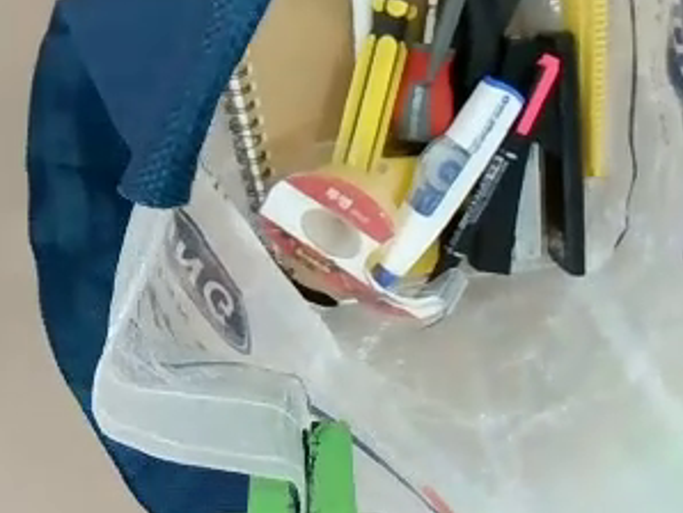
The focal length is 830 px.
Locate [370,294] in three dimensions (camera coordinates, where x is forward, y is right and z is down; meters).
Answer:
(0.387, 0.013, 0.018)

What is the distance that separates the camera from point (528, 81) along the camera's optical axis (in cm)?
36.8

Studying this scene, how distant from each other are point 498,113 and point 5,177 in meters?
0.229

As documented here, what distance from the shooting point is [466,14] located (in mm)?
368

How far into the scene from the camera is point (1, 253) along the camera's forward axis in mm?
379

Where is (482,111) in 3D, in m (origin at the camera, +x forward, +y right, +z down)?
(0.351, 0.061, -0.063)

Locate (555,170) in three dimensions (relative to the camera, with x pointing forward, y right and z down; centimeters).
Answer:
(39.2, 10.4, -4.2)

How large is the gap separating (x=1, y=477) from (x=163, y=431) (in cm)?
32.8

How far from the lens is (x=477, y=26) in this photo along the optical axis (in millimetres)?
366

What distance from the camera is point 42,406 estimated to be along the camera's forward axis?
0.414m

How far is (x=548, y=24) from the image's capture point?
387mm

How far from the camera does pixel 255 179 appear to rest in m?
0.395

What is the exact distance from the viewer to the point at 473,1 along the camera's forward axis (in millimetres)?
365

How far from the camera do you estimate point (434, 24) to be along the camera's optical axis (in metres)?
0.365
